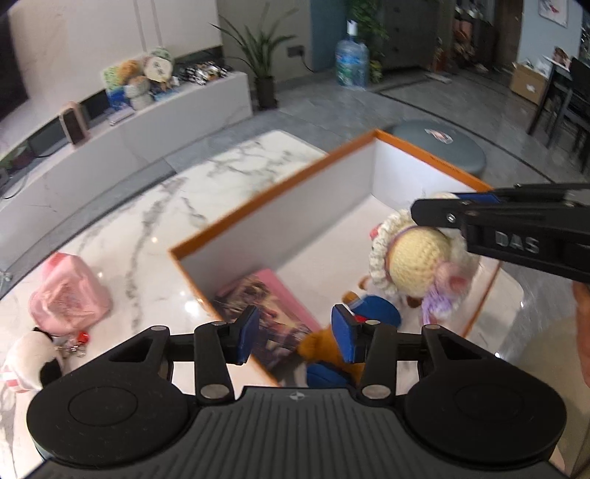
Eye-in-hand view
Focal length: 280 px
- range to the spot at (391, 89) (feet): 6
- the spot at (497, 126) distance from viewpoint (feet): 5
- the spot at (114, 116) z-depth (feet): 4
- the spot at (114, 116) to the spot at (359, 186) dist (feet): 5
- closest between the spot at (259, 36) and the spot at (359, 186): spot at (359, 186)
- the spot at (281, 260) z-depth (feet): 1
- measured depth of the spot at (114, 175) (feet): 4
